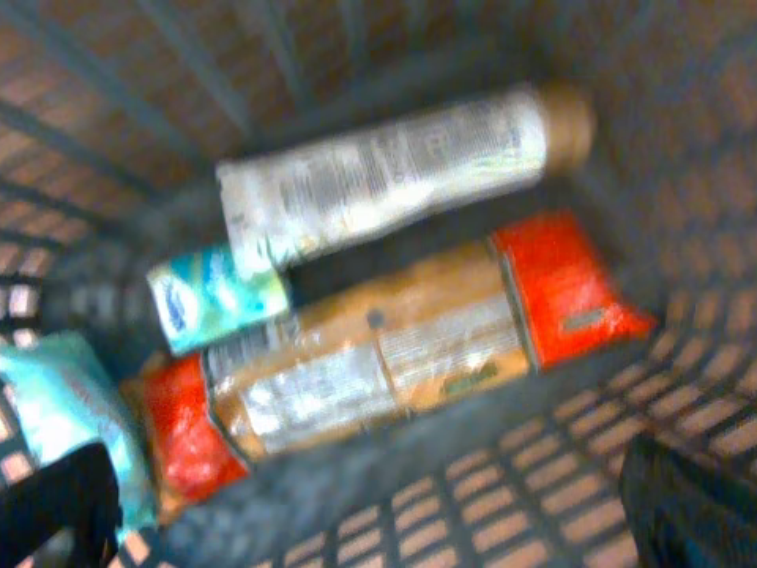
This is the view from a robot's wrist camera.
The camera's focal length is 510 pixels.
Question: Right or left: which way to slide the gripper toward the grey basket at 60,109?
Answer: Left.

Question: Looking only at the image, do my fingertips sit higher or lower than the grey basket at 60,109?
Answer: Lower.

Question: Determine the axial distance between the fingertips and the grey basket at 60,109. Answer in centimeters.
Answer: Approximately 14.7 cm.

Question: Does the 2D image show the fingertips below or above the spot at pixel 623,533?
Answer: Above.

